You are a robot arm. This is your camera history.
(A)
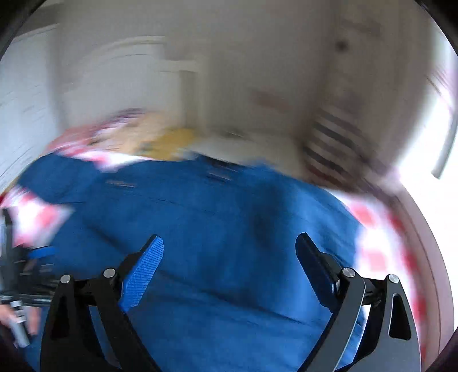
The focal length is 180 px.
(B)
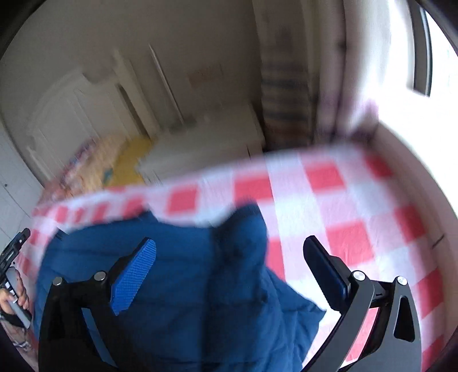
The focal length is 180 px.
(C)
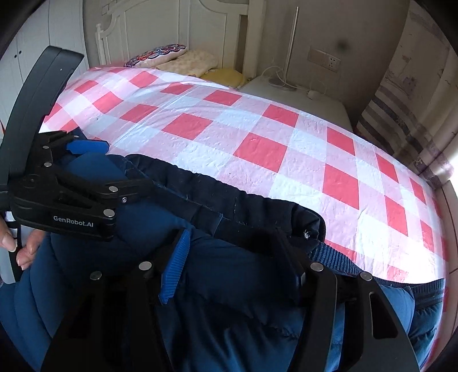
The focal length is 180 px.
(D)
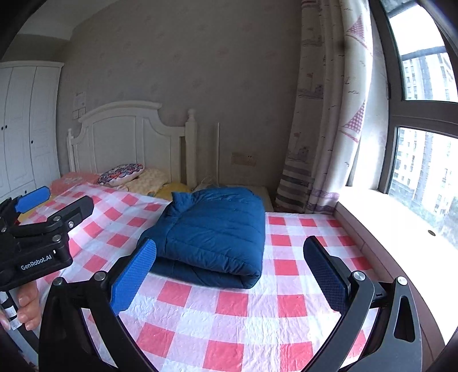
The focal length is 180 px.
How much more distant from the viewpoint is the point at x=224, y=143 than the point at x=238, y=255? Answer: Around 38 in.
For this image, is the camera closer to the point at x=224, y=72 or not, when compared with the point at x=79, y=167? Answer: Yes.
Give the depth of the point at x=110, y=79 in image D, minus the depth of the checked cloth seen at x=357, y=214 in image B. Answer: 38 in.
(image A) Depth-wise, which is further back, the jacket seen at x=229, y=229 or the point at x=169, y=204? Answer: The point at x=169, y=204.
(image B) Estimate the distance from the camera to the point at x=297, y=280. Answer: Around 7 in.
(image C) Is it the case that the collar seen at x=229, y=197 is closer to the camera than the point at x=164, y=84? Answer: Yes.
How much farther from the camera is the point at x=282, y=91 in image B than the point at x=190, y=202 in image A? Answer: 10 in.
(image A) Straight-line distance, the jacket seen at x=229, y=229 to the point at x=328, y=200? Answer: Around 8 in.
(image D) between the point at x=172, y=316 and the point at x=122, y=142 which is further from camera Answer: The point at x=122, y=142.
